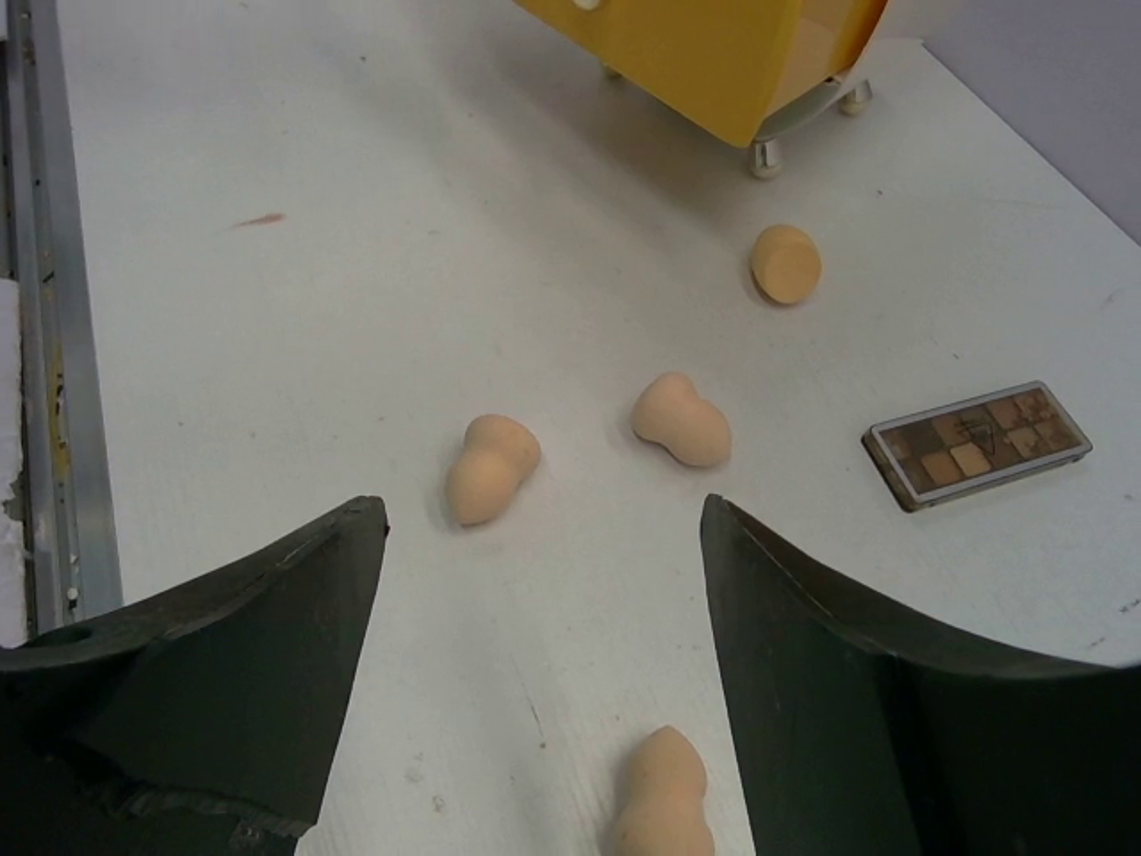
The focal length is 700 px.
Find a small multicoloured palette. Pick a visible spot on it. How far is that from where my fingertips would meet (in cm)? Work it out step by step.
Where the fingertips would meet: at (541, 516), depth ~ 14.9 cm
Small multicoloured palette: at (936, 455), depth ~ 39.3 cm
Forward = object depth - fingertip depth = 39.3 - 14.9 = 24.4 cm
Right of the fingertips ~ 21.3 cm
Down from the fingertips ~ -0.7 cm
Straight-line distance = sqrt(forward**2 + right**2 + down**2) = sqrt(24.4**2 + 21.3**2 + (-0.7)**2) = 32.4 cm
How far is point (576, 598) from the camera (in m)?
0.335
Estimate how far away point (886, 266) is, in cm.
47.8
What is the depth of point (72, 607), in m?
0.314
